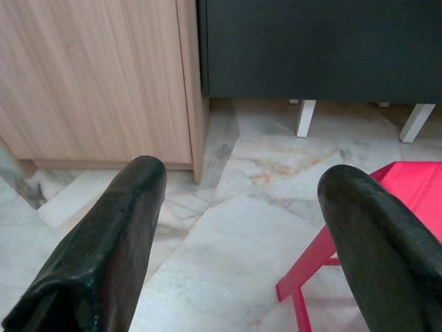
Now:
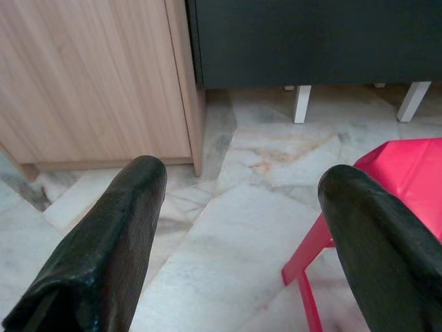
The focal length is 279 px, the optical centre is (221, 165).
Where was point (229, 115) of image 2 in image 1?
[232, 124]
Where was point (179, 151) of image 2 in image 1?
[180, 156]
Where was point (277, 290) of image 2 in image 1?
[271, 305]
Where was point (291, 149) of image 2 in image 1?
[293, 163]
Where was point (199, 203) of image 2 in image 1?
[196, 210]
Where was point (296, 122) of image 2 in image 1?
[299, 136]
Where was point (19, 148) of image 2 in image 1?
[19, 143]
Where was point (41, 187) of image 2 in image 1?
[38, 184]
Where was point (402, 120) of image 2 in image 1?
[404, 140]
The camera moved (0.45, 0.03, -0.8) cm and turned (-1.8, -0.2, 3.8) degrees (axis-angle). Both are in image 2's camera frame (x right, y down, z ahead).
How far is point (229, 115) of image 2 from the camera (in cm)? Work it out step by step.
In image 1: (232, 124)
Lens distortion: small
Corrected for the turn = (232, 124) rotated by (1.8, 0.2, -3.8) degrees = (230, 114)
Disparity in x = 230 - 229 = 1 px, too small to triangulate
Estimated depth: about 113.9 cm
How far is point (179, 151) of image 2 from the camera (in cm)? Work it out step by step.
In image 1: (180, 156)
Lens distortion: small
Corrected for the turn = (180, 156) rotated by (1.8, 0.2, -3.8) degrees = (180, 150)
Disparity in x = 180 - 179 = 1 px, too small to triangulate
Estimated depth: about 82.6 cm
